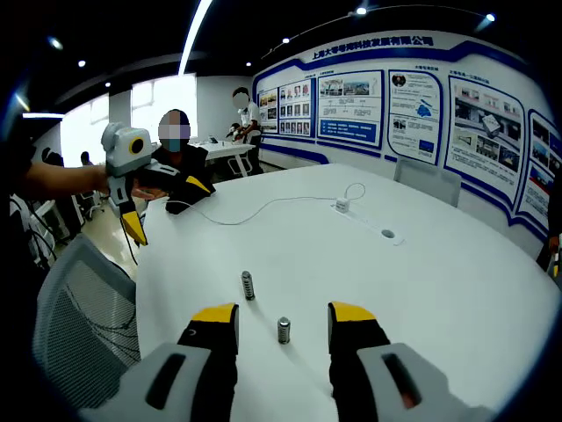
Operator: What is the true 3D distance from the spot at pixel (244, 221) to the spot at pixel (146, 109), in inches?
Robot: 186.0
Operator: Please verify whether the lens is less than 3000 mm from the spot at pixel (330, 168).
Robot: Yes
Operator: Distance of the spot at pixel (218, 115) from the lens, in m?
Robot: 3.975
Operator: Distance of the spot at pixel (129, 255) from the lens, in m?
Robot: 1.450
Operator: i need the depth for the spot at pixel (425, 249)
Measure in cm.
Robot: 38.0
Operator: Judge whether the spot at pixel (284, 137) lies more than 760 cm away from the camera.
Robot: No
